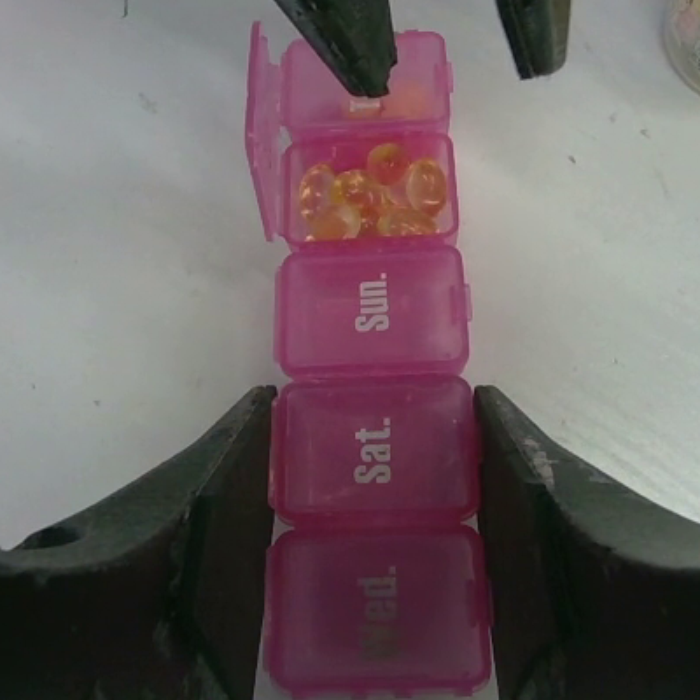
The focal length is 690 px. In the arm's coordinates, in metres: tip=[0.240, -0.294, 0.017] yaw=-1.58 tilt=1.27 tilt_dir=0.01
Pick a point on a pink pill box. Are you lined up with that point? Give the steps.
Pink pill box: pixel (373, 611)
Spot straight below the gripper: (375, 401)
Gap right in the picture ≈ 0.000 m
Gap up in the picture ≈ -0.042 m
Picture right, in the arm's axes = (cos(yaw), sin(yaw)) = (cos(-1.58), sin(-1.58)) = (-0.009, -1.000)
Picture up, in the arm's axes = (-sin(yaw), cos(yaw)) = (1.000, -0.009)
Move = gap right × picture right + gap up × picture up = 0.000 × (-0.009, -1.000) + (-0.042) × (1.000, -0.009) = (-0.042, 0.000) m
New position = tip + move = (0.240, -0.294) + (-0.042, 0.000) = (0.198, -0.294) m
Length of the move = √((-0.042)² + 0.000²) = 0.042 m
Lined up (within 0.02 m)? 0.042 ≥ 0.02, so no
